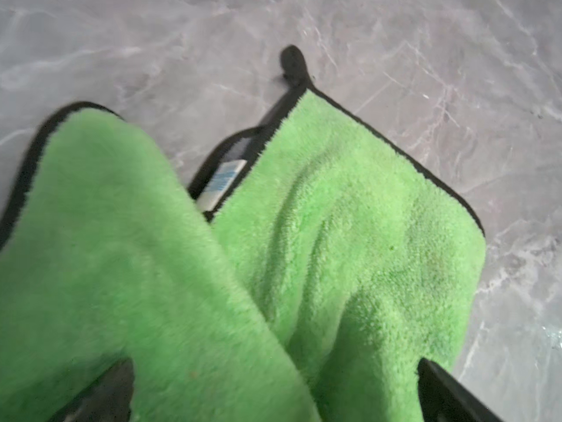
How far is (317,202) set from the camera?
14.4 cm

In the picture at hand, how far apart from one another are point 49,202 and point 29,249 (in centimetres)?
1.9

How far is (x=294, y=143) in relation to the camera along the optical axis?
0.15m

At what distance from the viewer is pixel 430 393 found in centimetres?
8.5

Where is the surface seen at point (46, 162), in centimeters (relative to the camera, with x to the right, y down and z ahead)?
(-10.1, -2.0, 12.5)

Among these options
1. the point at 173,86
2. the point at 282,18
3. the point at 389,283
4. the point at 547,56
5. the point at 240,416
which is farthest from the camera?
the point at 547,56

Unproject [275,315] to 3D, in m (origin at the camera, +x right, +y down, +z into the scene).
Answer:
(-0.003, 0.042, 0.127)

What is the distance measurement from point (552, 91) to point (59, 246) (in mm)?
309

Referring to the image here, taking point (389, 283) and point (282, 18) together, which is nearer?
point (389, 283)

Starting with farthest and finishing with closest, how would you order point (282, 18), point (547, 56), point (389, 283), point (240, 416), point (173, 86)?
point (547, 56) → point (282, 18) → point (173, 86) → point (389, 283) → point (240, 416)

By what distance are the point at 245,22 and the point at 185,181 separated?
10.3 centimetres

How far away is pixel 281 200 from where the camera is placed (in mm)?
144

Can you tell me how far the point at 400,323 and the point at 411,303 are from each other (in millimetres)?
11

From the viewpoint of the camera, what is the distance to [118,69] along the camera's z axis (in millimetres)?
157

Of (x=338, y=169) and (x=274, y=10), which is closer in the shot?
(x=338, y=169)

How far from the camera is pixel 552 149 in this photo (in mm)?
194

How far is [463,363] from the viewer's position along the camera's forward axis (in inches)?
5.83

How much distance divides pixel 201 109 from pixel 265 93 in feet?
0.12

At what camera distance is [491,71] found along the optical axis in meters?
0.20

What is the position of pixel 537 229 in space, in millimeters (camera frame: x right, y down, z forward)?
(154, 10, 176)

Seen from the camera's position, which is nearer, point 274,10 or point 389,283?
point 389,283

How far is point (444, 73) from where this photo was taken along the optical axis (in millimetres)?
196

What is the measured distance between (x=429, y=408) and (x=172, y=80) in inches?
6.96
